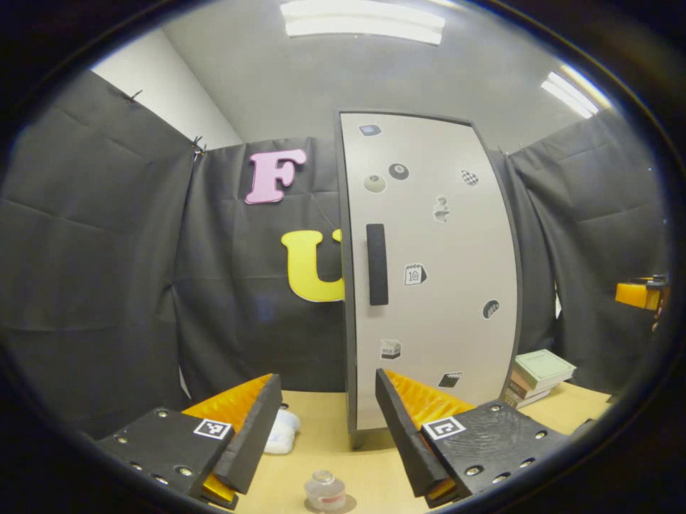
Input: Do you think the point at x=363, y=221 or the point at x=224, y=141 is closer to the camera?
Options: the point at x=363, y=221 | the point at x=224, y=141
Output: the point at x=363, y=221
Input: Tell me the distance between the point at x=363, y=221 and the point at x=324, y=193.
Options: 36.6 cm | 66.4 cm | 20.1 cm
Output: 66.4 cm
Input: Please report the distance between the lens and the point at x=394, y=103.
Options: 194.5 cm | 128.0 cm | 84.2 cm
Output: 194.5 cm
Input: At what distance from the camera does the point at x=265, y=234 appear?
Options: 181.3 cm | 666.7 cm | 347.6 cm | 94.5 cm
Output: 94.5 cm
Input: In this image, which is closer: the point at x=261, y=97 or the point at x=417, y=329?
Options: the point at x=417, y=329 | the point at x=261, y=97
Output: the point at x=417, y=329
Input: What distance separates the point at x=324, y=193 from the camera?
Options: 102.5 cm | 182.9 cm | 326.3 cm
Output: 102.5 cm
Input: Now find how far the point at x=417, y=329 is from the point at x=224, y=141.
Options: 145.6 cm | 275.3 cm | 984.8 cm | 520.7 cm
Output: 275.3 cm
